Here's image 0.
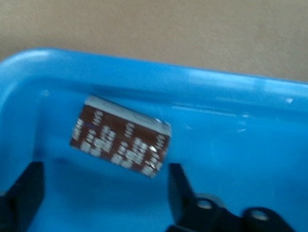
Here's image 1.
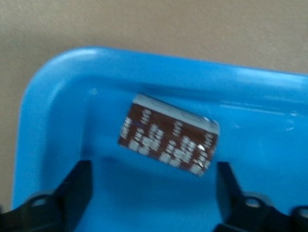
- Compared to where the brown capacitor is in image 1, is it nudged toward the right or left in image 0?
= left
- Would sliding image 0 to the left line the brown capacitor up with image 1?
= no
